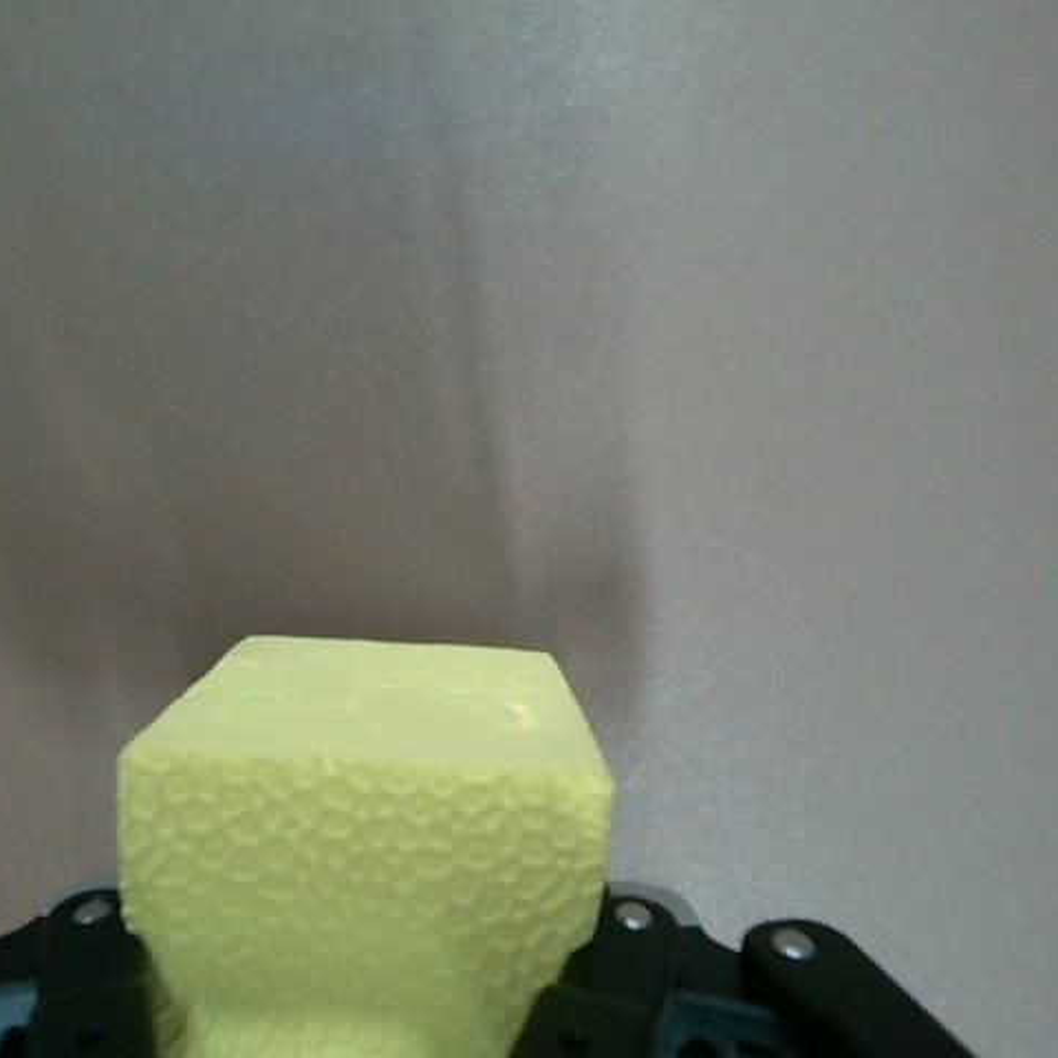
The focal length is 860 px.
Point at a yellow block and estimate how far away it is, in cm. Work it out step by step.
Location: (369, 825)
Opposite edges: (120, 847), (605, 847)
Span in the image = 605 − 120 = 485 px
Real span ≈ 5.8 cm
Distance = focal length × real span / span in the image = 860 × 5.8 / 485 = 10.3 cm
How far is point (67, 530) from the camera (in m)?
0.18
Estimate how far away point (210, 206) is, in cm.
17.3
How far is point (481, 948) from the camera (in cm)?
10.3
